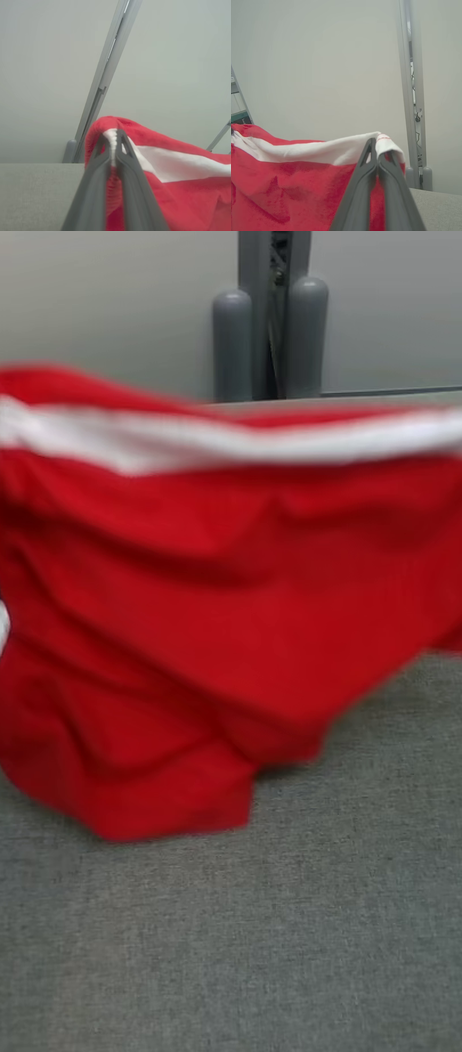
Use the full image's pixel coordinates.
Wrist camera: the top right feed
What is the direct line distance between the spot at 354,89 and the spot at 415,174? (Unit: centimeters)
45.4 centimeters
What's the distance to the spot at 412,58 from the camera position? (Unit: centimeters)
53.9 centimeters
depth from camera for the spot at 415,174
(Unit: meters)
0.631 meters
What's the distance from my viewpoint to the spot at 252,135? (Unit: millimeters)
231 millimeters
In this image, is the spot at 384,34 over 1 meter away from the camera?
no
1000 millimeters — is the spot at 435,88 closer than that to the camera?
yes
